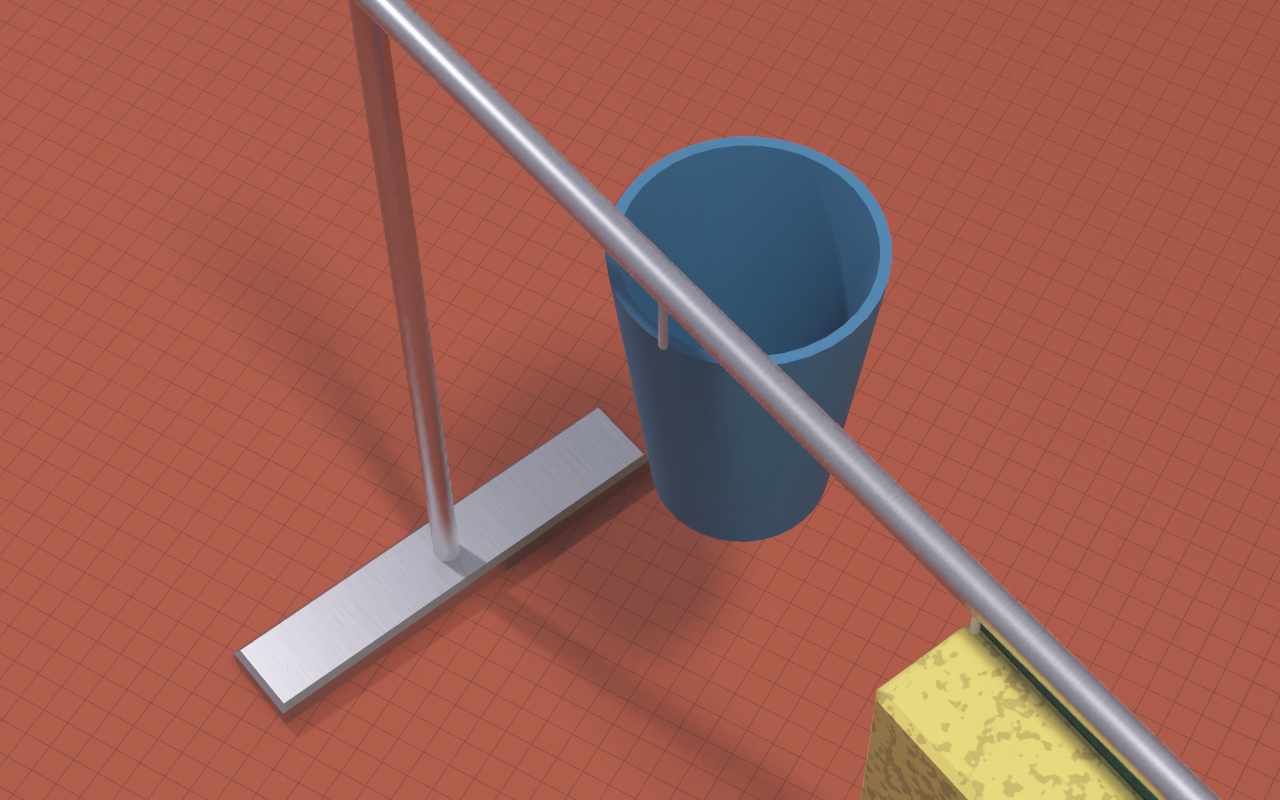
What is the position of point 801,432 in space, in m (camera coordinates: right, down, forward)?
(0.037, 0.007, 0.593)

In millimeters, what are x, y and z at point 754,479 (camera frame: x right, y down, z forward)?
(30, 21, 694)

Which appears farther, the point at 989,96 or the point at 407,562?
the point at 989,96

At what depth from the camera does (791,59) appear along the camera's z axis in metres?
1.050

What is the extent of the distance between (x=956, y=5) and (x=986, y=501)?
0.236m

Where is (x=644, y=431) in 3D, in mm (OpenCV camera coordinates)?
(1, 9, 709)

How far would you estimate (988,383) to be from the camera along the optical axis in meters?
0.963

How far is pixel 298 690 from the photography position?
0.883 meters

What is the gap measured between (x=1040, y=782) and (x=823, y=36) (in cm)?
54.3

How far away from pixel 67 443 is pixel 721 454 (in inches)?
14.01

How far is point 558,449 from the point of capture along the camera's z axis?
93.5 centimetres

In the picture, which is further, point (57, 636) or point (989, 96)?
point (989, 96)

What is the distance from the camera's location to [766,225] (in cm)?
69.7

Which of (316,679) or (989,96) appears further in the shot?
(989,96)

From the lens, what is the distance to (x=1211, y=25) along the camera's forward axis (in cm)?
105.8

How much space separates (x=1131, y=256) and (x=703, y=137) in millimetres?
173

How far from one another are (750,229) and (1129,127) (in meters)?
0.373

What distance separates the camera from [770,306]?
0.721 m

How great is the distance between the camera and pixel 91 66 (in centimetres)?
105.3

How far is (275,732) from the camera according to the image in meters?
0.888
